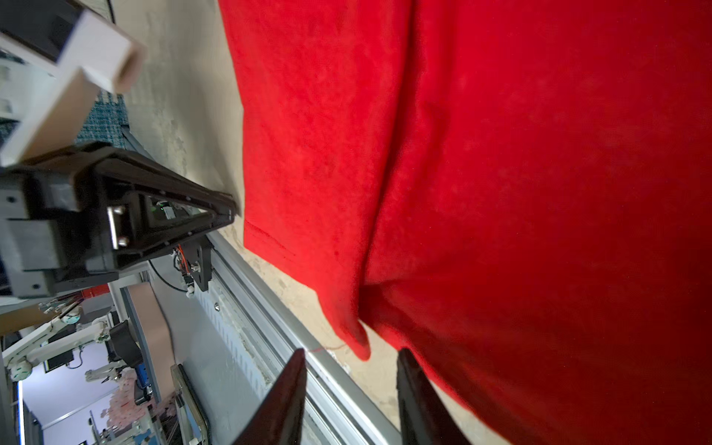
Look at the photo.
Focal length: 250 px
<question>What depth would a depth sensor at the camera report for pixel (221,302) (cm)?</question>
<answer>27.5</answer>
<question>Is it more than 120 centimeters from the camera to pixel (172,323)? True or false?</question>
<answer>false</answer>
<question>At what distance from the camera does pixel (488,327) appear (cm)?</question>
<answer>8.6</answer>
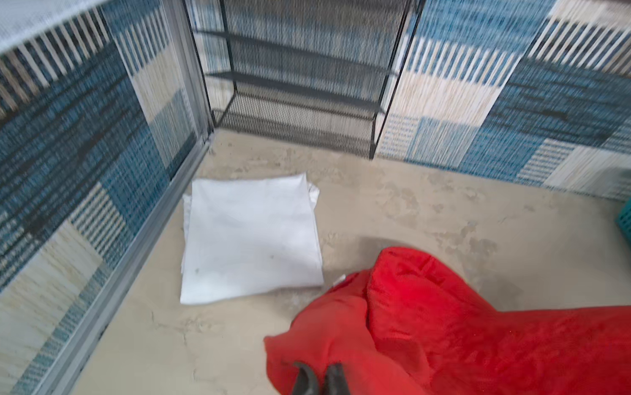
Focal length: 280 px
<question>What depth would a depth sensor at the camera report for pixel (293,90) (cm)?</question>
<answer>60.5</answer>
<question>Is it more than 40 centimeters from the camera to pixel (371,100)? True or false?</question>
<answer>true</answer>
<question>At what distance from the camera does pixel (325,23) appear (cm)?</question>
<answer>51.6</answer>
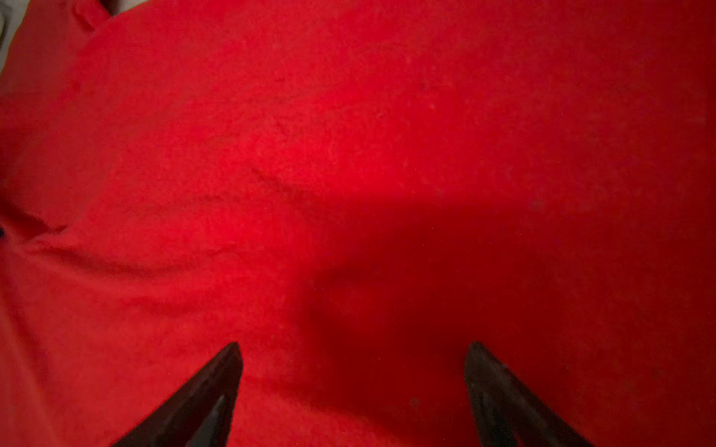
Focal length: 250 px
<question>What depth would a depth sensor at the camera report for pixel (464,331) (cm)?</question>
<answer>10.5</answer>
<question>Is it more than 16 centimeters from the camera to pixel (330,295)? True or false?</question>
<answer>false</answer>
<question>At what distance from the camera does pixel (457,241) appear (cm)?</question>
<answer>10.8</answer>
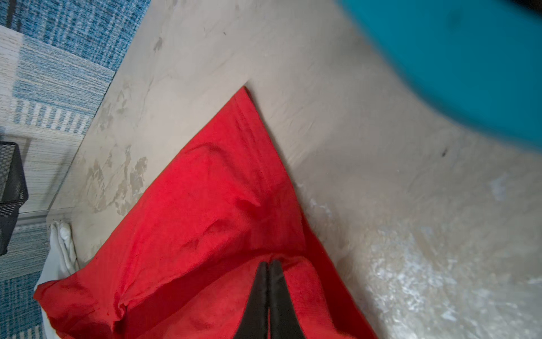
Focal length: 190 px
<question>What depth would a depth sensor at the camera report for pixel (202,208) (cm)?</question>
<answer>20.0</answer>
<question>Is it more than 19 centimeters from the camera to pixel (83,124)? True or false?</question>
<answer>true</answer>
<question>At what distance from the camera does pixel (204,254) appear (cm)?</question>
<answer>19.1</answer>
